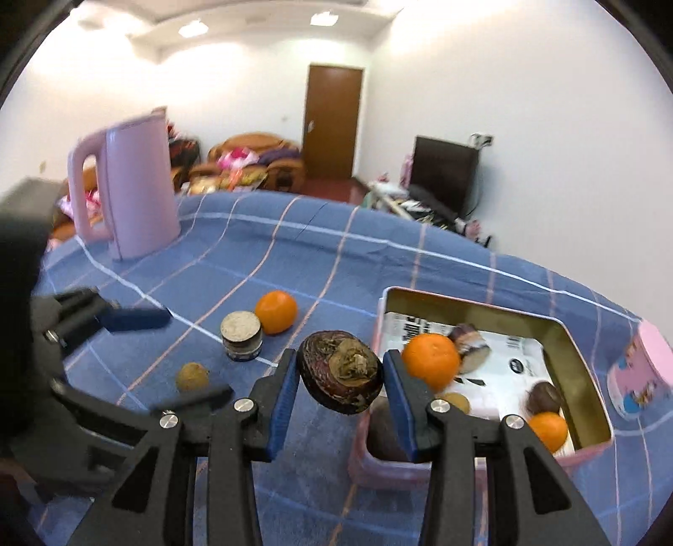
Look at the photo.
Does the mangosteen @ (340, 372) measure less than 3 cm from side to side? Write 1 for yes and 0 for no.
0
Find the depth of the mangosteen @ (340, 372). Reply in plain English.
About 10.2 cm from the camera.
